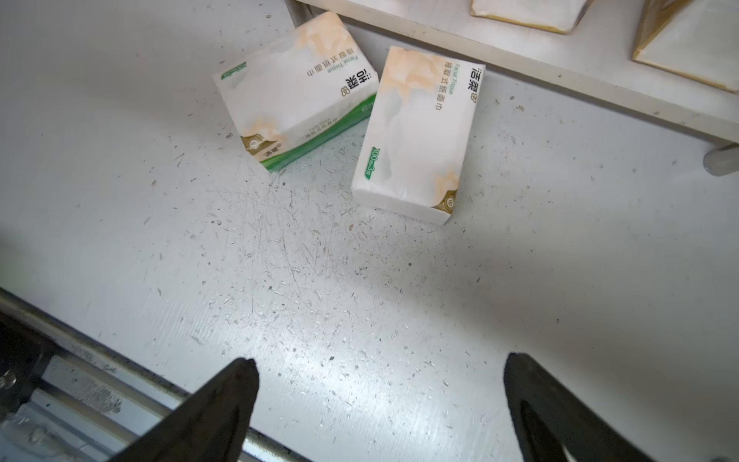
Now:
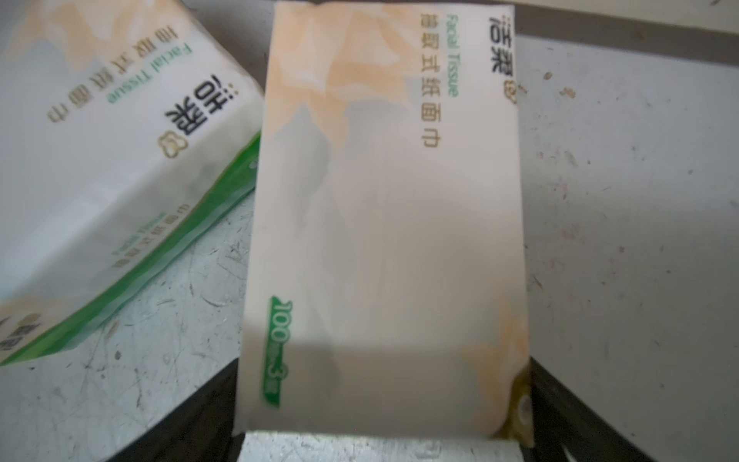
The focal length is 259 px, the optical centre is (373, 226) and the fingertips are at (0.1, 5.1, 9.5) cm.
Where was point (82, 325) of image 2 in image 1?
[281, 161]
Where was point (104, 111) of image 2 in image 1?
[325, 75]
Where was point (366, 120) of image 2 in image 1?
[416, 95]
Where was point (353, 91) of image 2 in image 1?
[414, 84]
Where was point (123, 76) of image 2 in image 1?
[333, 64]
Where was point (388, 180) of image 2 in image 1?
[419, 118]
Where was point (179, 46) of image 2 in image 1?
[353, 56]
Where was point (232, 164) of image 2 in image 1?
[357, 106]
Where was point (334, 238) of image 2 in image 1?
[397, 133]
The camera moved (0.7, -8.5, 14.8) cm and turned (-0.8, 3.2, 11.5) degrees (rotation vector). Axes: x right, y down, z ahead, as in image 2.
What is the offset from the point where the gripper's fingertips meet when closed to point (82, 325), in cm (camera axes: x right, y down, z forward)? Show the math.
In image 1: (281, 161)
Lens distortion: small
With the camera's turn undone = (281, 161) rotated by (0.8, -3.2, -11.5) degrees = (252, 177)
Parallax in x = 252 - 82 = 170 px
Pixels from centre = 252 - 373 = -121 px
Depth = (focal length · move right - pixels from centre · move ahead) / parallax = (259 · 0.7 - (-121) · 14.8) / 170 = (181.3 - (-1790.8)) / 170 = 1972.1 / 170 = 11.6 cm
Right of the camera ≈ -13.1 cm
Down from the camera ≈ 4.1 cm
Offset = (right, down, depth) - fingertips = (-13.1, 4.1, 11.6) - (0.1, 5.1, 9.5) = (-13.2, -1.0, 2.1) cm
Would closing now pinch that exact spot? no
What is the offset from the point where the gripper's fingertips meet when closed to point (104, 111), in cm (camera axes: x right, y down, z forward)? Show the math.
In image 1: (325, 75)
Lens distortion: small
With the camera's turn undone = (325, 75) rotated by (0.8, -3.2, -11.5) degrees = (279, 82)
Parallax in x = 279 - 104 = 175 px
Pixels from centre = 279 - 373 = -94 px
Depth = (focal length · move right - pixels from centre · move ahead) / parallax = (259 · 0.7 - (-94) · 14.8) / 175 = (181.3 - (-1391.2)) / 175 = 1572.5 / 175 = 9.0 cm
Right of the camera ≈ -9.4 cm
Down from the camera ≈ -3.7 cm
Offset = (right, down, depth) - fingertips = (-9.4, -3.7, 9.0) - (0.1, 5.1, 9.5) = (-9.5, -8.8, -0.5) cm
Would closing now pinch that exact spot? no
